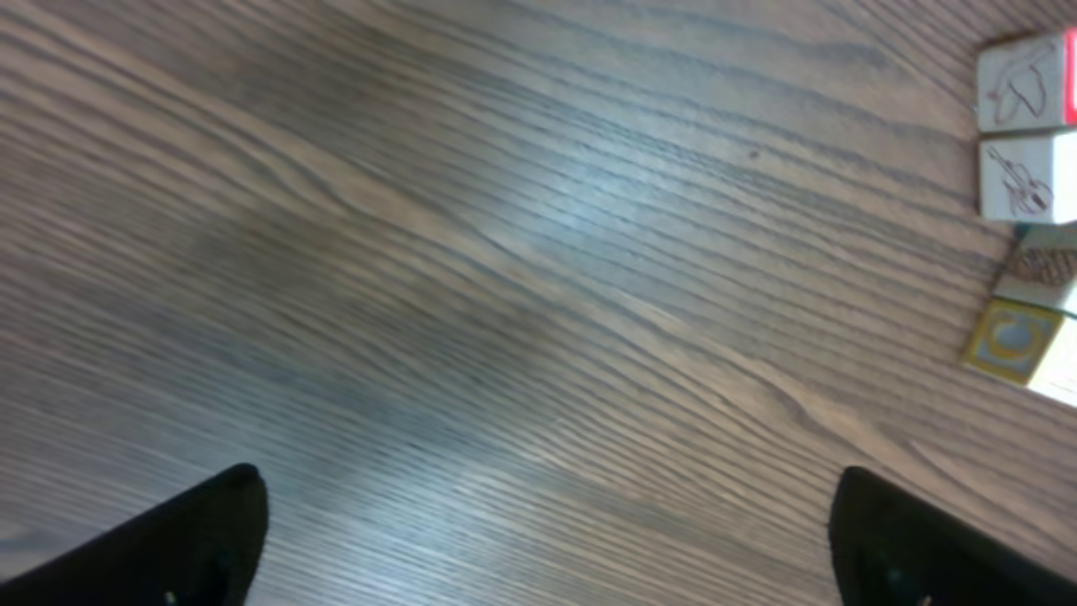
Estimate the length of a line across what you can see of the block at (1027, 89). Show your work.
True size ≈ 2.9 cm
Endpoints: (1027, 39), (1027, 128)
Size in the image = 128 - 39 = 89 px
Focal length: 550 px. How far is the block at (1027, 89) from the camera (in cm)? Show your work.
Depth = focal length * true size / size in the image = 550 * 2.9 / 89 = 17.9 cm
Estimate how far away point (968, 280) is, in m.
0.221
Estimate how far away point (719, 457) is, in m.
0.223
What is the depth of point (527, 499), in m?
0.214
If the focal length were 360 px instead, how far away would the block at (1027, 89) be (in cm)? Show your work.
Depth = focal length * true size / size in the image = 360 * 2.9 / 89 = 11.7 cm
